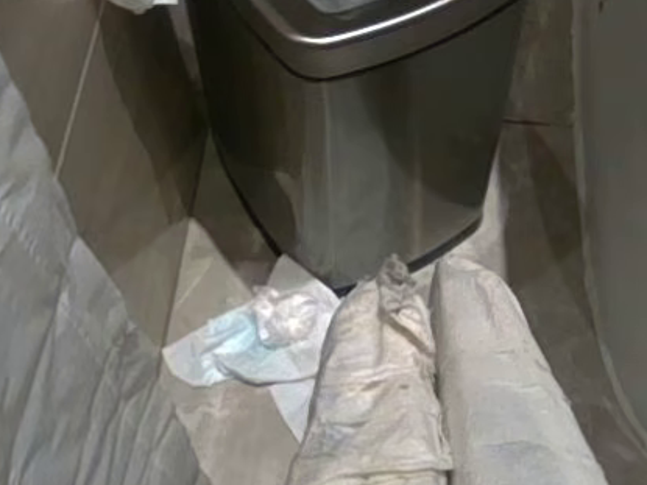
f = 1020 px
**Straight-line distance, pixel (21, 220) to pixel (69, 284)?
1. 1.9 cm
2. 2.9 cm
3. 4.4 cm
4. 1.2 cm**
3. 4.4 cm

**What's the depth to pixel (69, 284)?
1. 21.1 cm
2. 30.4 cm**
2. 30.4 cm

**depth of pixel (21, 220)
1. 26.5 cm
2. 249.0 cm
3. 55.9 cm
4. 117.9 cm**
1. 26.5 cm

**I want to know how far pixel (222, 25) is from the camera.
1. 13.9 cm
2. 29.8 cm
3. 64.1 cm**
3. 64.1 cm

